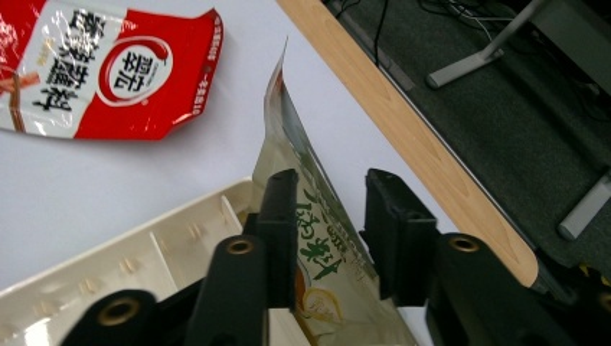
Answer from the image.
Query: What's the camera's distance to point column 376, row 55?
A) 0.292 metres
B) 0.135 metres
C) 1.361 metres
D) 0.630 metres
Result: C)
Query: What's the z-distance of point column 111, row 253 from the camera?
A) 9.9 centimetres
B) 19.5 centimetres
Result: B)
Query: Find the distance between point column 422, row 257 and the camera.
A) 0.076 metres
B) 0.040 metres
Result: A)
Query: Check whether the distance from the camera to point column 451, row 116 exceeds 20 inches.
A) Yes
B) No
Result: A)
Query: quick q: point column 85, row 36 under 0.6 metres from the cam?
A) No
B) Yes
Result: B)
